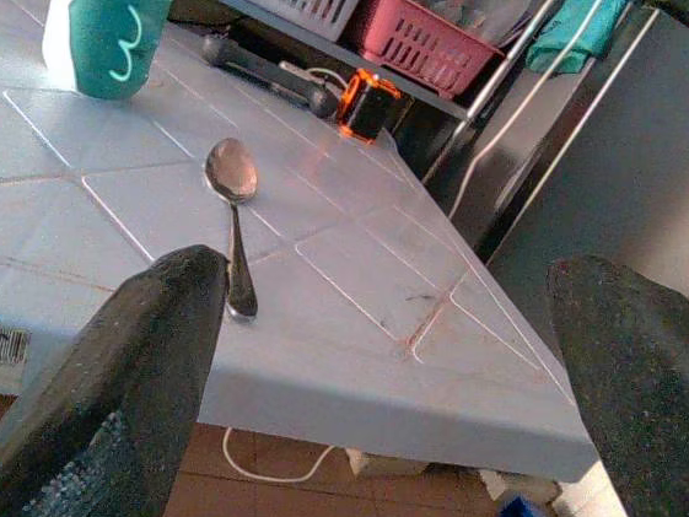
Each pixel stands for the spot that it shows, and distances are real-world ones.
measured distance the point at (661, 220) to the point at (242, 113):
0.803 m.
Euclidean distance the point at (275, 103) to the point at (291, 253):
0.393 m.
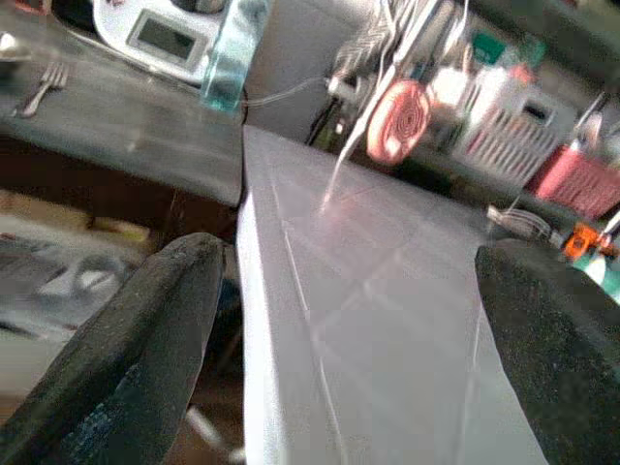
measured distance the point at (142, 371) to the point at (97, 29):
0.797 m.
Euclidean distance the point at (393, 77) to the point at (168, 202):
0.499 m.
